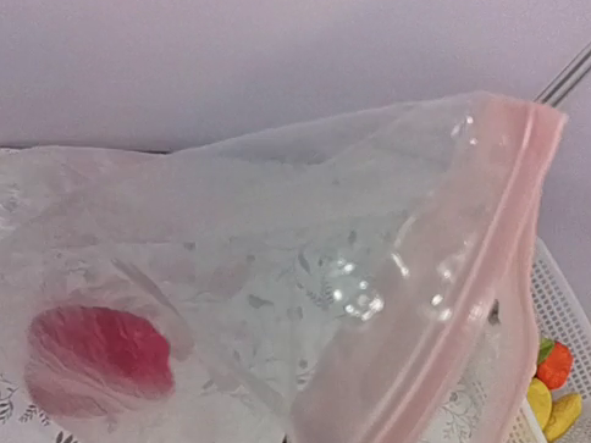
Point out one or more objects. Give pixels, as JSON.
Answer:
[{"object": "bag", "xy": [288, 236]}, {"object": "pepper", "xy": [99, 360]}]

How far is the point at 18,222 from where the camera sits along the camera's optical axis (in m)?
0.39

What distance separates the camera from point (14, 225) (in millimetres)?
380

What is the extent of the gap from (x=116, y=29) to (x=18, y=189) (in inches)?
8.24

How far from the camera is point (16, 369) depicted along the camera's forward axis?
0.31 meters

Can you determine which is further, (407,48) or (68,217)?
(407,48)

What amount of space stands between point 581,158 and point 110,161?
2.555 ft

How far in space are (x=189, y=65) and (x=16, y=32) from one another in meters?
0.20

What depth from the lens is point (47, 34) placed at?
0.34 m

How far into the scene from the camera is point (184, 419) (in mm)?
350

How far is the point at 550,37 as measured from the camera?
0.54 metres

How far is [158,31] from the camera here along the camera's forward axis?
38.8cm

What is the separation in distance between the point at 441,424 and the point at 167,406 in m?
0.33

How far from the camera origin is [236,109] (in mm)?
519

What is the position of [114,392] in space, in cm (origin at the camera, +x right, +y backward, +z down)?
(-16.9, -33.8, 15.7)

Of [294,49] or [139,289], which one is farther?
[294,49]

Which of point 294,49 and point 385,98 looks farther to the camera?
point 385,98

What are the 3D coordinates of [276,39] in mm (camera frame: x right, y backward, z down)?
(-22, -444, -207)
